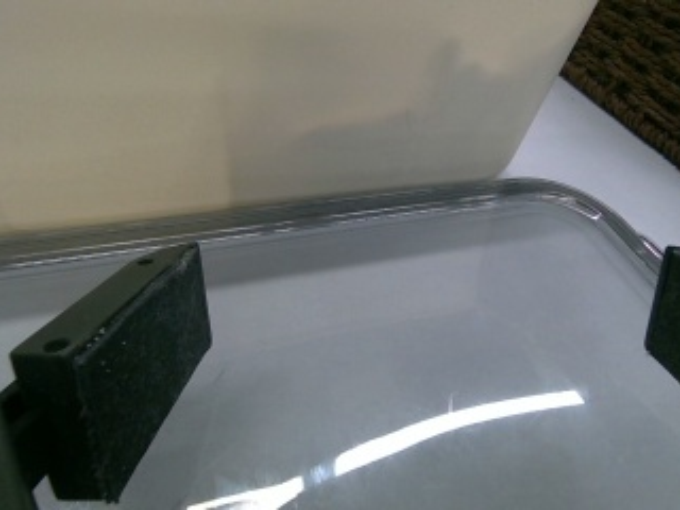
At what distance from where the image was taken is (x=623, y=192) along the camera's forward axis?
0.18 metres

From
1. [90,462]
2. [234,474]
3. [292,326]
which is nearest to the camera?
[90,462]

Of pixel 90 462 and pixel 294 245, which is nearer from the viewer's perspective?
pixel 90 462

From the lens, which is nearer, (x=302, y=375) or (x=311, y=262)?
(x=302, y=375)

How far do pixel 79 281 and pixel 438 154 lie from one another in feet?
0.37

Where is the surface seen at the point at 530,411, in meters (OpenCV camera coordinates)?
(0.047, 0.039, 0.110)

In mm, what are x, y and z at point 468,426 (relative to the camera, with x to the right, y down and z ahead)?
(30, 40, 106)

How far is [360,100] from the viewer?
127mm

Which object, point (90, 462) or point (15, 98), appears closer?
point (90, 462)

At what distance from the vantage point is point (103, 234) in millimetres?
135

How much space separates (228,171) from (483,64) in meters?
0.08

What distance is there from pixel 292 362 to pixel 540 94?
0.382 ft

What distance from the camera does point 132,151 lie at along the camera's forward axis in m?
0.12

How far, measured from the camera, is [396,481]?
9.7 cm

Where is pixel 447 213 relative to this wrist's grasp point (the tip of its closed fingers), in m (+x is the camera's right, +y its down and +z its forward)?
(0.018, -0.016, 0.048)

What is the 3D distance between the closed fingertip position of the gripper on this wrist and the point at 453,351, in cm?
2.8

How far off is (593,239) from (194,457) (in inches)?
5.56

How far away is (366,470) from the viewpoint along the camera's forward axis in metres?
0.10

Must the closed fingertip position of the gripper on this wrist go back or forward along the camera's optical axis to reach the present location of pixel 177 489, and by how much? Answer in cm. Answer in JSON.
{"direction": "back", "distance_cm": 1.8}

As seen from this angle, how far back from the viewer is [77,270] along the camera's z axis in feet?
0.42

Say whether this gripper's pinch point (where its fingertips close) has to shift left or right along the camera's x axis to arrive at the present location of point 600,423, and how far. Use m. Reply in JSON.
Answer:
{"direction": "right", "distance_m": 0.045}

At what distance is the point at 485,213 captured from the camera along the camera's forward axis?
0.16 meters

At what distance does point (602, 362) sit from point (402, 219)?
0.241 ft

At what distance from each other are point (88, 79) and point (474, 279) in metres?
0.11

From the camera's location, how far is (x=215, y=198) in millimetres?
141

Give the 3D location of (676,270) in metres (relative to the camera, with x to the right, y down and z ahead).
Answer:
(0.056, 0.003, 0.071)

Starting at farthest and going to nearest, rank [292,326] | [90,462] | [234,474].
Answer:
[292,326], [234,474], [90,462]
